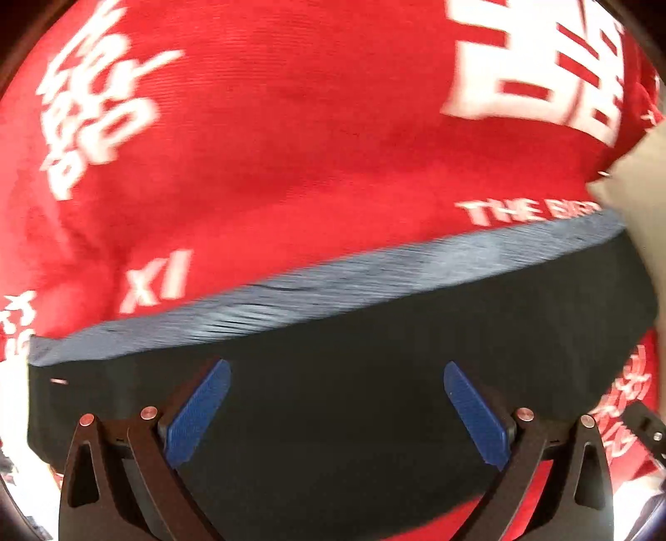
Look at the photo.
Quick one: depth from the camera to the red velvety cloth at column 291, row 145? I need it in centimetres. 16.7 cm.
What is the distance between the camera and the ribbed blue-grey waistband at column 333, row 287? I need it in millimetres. 161 mm.
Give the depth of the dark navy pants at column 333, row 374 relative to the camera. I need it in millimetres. 142 mm.
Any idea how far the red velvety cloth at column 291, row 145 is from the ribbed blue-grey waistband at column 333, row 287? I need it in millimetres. 108 mm.
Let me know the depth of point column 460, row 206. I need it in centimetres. 19.5 cm.
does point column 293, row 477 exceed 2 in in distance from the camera Yes.
